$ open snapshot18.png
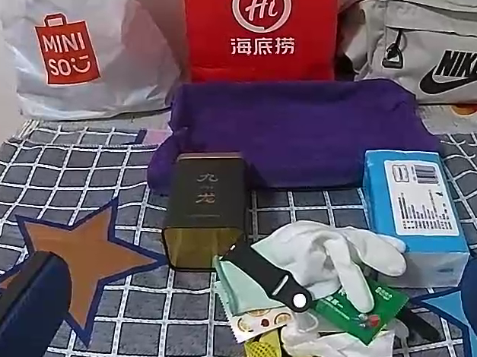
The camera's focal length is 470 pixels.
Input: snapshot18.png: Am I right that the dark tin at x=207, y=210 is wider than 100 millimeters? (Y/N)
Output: N
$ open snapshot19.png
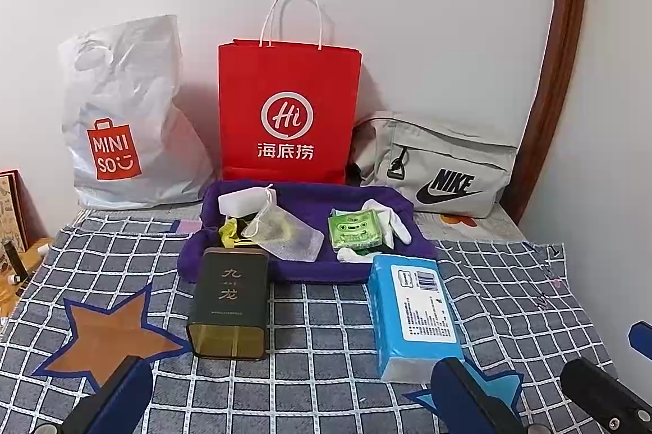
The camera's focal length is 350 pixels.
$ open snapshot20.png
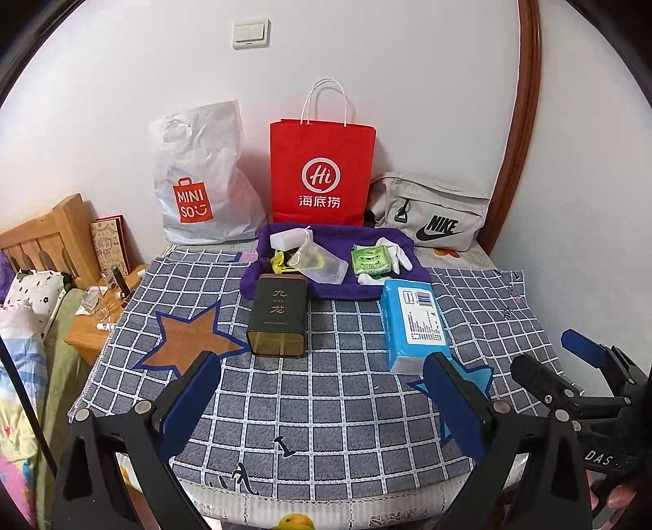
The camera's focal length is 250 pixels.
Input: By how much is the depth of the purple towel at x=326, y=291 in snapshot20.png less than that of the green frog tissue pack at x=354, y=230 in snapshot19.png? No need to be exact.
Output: 67 millimeters
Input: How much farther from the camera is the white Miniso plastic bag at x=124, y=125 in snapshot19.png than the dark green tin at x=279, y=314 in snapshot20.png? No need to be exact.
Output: 91 millimeters
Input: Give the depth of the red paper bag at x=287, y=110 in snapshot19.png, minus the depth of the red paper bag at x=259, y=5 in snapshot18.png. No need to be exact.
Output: -142 millimeters
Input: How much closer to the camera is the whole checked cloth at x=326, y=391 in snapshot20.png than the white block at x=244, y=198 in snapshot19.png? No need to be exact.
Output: 193 millimeters
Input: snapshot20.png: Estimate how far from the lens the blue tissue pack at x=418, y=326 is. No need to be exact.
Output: about 347 millimeters
